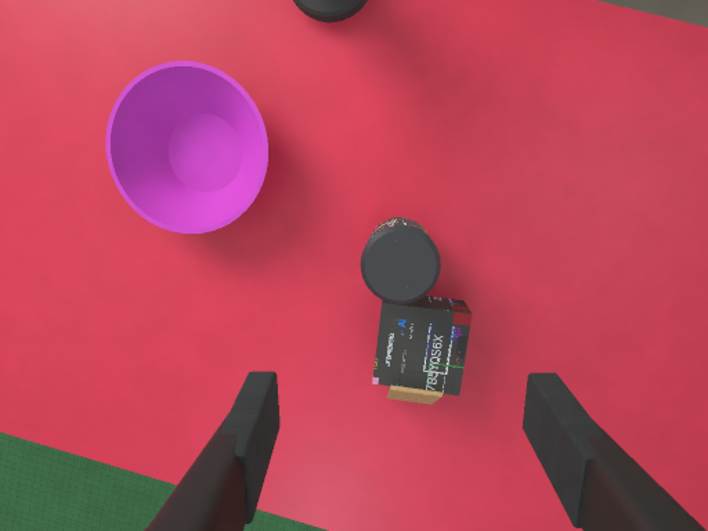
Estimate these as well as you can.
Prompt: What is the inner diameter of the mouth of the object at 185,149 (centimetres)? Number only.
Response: 15.4

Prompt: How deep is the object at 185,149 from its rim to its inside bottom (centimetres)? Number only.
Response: 4.6

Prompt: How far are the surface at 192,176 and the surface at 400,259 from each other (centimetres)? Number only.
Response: 26.1

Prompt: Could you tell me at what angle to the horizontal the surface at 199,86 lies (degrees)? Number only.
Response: 52

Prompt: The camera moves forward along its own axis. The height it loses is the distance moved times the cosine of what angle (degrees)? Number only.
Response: 11

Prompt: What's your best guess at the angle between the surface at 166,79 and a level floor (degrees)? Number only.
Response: 55

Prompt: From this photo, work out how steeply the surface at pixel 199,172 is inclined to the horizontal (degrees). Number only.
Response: 0

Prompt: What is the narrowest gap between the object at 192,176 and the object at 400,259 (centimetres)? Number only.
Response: 11.6

